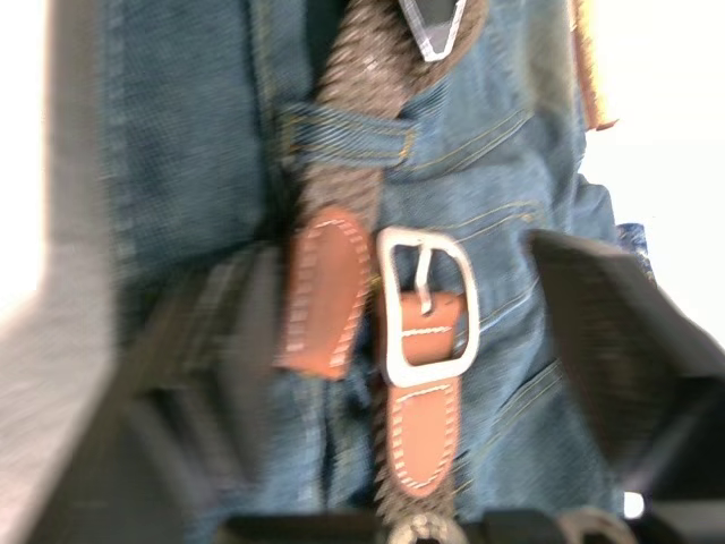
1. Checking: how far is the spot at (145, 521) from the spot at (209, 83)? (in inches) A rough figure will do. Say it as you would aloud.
Three inches
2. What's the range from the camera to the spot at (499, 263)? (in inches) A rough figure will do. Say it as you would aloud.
Eight inches
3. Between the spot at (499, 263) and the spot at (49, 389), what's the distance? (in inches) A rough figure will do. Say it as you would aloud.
Seven inches
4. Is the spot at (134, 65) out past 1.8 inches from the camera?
Yes
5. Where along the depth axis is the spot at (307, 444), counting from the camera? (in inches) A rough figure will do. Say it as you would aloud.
Four inches
